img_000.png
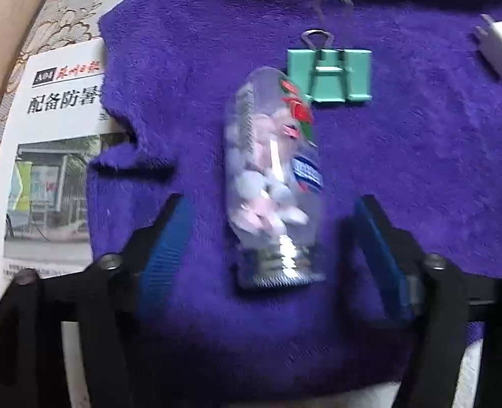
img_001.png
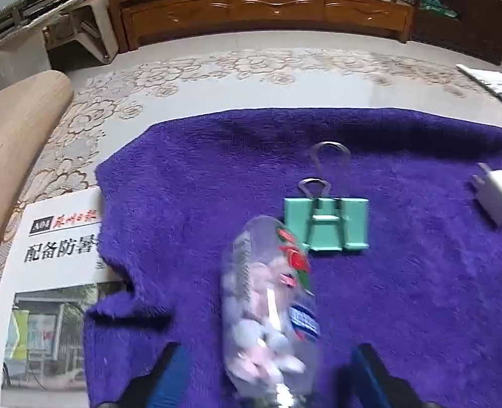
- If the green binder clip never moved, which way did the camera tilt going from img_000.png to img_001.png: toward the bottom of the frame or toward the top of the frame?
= toward the top of the frame
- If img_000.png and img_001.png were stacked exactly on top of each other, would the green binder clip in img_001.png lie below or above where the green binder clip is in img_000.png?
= below
